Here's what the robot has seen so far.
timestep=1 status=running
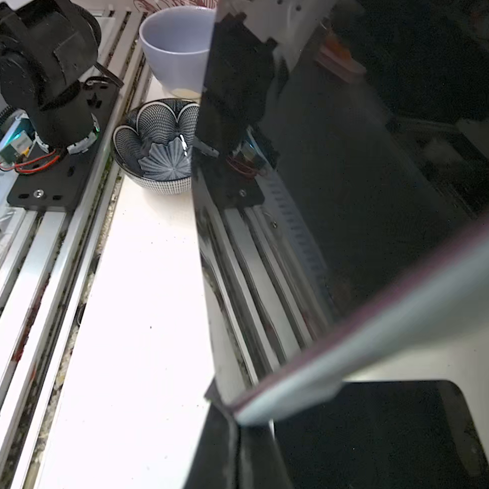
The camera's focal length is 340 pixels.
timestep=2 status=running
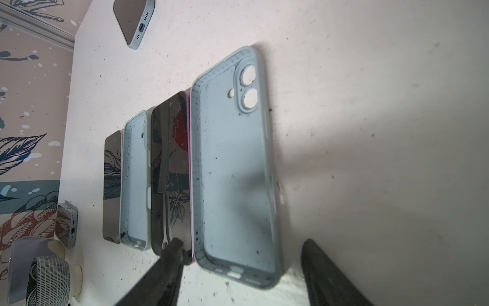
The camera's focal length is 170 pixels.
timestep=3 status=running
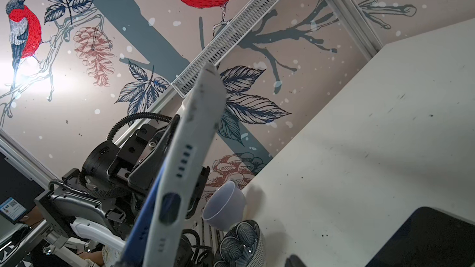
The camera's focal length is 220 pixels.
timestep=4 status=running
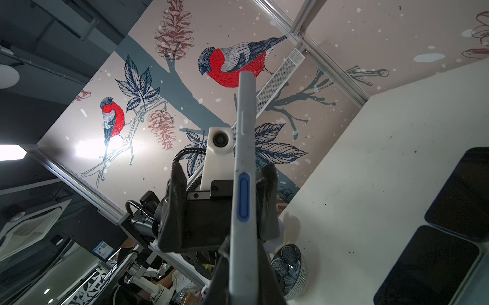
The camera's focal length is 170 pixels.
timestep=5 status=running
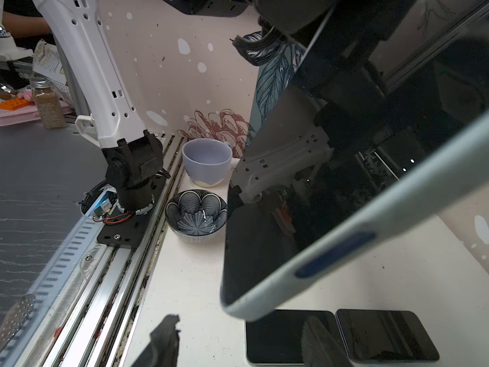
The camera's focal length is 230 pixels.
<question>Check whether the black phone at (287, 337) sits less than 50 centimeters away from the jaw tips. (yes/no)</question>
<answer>yes</answer>
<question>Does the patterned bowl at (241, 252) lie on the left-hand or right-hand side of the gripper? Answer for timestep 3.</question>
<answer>right</answer>
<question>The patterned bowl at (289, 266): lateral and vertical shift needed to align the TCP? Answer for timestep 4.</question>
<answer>12.1 centimeters to the right, 36.0 centimeters down</answer>
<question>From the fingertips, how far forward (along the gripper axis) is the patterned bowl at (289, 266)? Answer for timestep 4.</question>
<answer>20.3 centimeters</answer>
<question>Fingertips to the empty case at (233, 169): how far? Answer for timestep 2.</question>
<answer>5.4 centimeters</answer>
